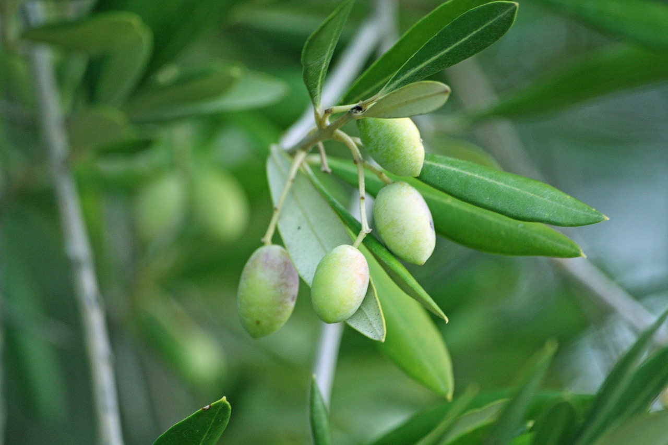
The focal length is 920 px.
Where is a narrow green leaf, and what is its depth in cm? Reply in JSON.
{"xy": [477, 221], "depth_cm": 21.5}
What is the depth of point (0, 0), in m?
0.303
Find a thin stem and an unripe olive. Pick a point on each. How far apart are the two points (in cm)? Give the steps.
Thin stem: pixel (360, 183), depth: about 20.1 cm
Unripe olive: pixel (267, 290), depth: about 20.9 cm
Offset in the image plane: about 3.2 cm
Depth offset = 20.9 - 20.1 = 0.8 cm
Distance = sqrt(offset in the image plane^2 + depth offset^2) = sqrt(3.2^2 + 0.8^2) = 3.3 cm
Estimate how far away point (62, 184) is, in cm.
30.7
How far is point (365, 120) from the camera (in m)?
0.195
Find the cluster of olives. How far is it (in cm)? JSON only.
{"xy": [346, 260], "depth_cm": 19.1}
